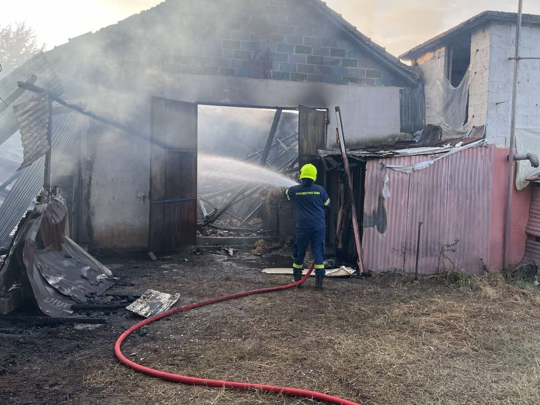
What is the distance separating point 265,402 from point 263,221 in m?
8.18

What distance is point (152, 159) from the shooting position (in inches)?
359

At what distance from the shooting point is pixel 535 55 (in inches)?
325

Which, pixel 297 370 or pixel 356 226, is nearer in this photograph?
pixel 297 370

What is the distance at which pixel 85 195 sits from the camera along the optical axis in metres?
9.37

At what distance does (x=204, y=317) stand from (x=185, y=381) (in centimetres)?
187

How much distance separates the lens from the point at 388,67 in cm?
1026

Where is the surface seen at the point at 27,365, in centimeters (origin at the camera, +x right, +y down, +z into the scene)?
(-218, 147, 429)

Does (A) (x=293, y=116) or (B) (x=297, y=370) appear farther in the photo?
(A) (x=293, y=116)

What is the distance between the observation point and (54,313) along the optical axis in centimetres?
553

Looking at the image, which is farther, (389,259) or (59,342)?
(389,259)

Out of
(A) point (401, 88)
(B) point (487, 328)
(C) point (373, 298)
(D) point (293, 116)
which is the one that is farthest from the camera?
(D) point (293, 116)

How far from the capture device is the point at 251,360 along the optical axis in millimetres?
4382

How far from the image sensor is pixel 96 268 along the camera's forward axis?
23.2 ft

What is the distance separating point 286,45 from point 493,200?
17.7 feet

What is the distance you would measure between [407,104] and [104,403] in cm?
894

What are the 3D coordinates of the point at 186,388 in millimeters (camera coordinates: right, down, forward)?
(-674, 1514, 3812)

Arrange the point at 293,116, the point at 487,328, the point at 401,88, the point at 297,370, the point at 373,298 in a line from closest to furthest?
the point at 297,370
the point at 487,328
the point at 373,298
the point at 401,88
the point at 293,116

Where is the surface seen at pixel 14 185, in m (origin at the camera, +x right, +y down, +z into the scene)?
(-5.03, -0.34, 9.30)

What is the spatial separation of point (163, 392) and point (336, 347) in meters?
1.83

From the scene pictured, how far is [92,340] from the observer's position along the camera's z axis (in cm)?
490

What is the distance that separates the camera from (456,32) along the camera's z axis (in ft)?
28.8

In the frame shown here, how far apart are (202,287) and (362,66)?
6198 mm
